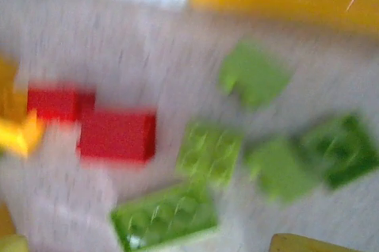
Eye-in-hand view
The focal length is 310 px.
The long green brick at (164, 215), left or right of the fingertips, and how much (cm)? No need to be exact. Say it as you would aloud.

Right one centimetre

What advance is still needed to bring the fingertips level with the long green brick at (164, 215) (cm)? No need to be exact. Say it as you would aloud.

Eight centimetres

